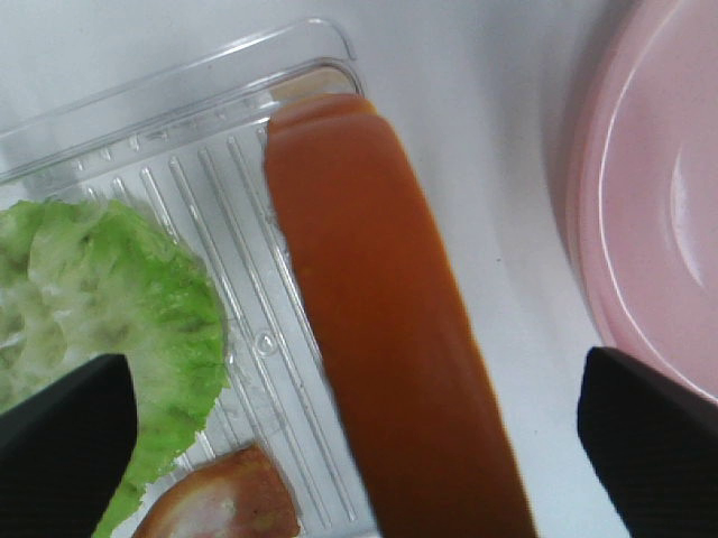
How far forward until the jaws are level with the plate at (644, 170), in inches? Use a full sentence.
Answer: Looking down the gripper's axis, the fingertips are behind the plate at (644, 170) by 3.3 in.
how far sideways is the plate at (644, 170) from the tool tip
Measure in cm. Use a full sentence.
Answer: Relative to the jaws, the side-to-side position of the plate at (644, 170) is 9.9 cm to the right.
